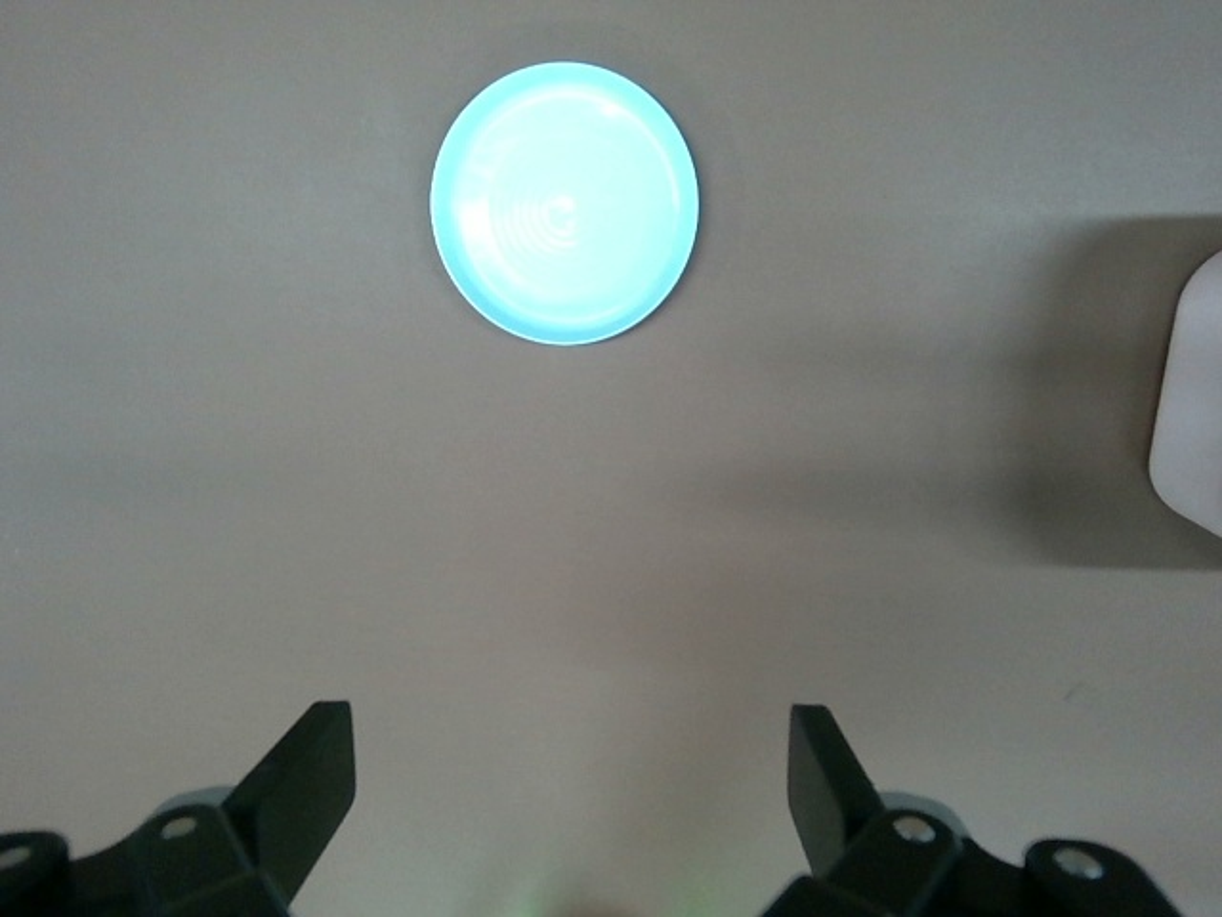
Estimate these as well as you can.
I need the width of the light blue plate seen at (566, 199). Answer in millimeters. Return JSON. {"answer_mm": 185}
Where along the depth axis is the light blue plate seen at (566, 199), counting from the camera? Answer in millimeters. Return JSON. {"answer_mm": 521}
